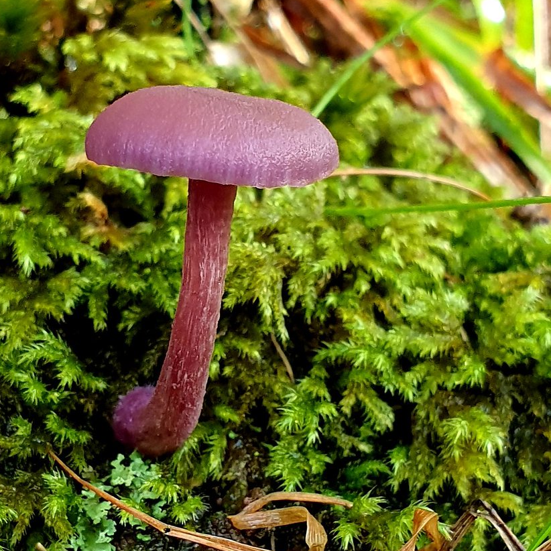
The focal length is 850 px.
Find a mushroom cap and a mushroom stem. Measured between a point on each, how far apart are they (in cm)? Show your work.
Mushroom cap: at (213, 138), depth ~ 8.7 cm
Mushroom stem: at (188, 331), depth ~ 10.6 cm
Difference in the image plane ~ 2.2 cm
Depth difference = 10.6 - 8.7 = 1.9 cm
Straight-line distance = sqrt(difference in the image plane**2 + depth difference**2) = sqrt(2.2**2 + 1.9**2) = 2.9 cm
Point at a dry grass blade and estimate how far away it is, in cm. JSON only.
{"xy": [196, 537], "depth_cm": 10.3}
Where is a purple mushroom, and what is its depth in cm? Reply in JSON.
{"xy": [214, 176], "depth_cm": 8.7}
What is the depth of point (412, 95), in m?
0.18
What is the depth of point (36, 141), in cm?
12.8
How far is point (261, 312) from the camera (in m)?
0.12
